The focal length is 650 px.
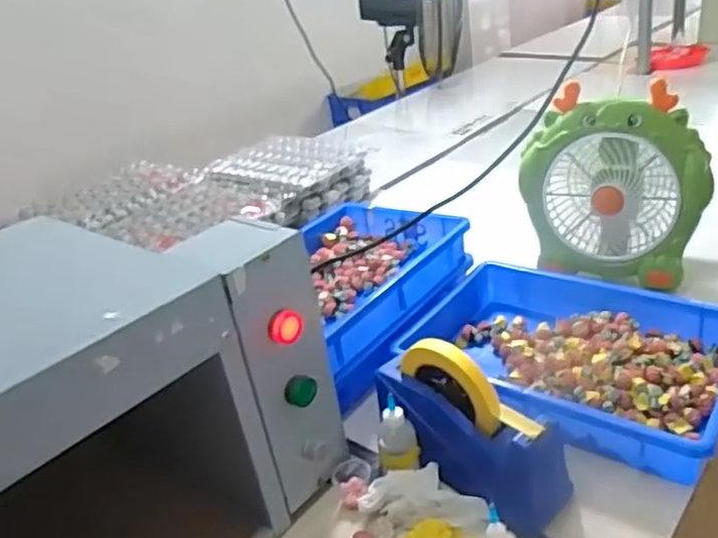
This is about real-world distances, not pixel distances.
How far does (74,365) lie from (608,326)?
580 millimetres

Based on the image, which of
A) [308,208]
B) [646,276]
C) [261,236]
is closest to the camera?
[261,236]

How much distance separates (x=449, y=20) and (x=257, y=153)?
1.16m

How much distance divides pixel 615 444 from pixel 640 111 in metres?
0.45

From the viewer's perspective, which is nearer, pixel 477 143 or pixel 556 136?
pixel 556 136

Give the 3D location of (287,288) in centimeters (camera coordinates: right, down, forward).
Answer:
(-6.0, 1.6, 56.8)

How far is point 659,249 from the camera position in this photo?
857 mm

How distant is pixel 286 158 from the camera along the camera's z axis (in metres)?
1.13

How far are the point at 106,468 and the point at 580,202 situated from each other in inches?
29.48

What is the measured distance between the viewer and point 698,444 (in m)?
0.56

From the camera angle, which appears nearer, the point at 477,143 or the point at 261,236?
the point at 261,236

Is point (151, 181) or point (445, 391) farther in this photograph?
point (151, 181)

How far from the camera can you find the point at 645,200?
0.96 meters

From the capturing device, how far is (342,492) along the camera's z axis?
0.65m

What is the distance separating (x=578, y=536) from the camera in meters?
0.57

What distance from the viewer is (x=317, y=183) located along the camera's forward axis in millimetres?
1064

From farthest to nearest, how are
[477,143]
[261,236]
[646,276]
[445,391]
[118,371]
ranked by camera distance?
[477,143]
[646,276]
[445,391]
[261,236]
[118,371]

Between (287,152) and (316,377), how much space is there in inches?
24.75

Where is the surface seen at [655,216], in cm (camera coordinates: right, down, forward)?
(45.7, -8.1, 95.1)

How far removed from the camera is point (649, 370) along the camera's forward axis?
69.3 centimetres

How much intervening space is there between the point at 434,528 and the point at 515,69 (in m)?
1.94

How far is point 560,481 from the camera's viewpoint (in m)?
0.58

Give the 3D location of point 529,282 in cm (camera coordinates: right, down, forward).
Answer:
(24.3, 1.9, 90.2)
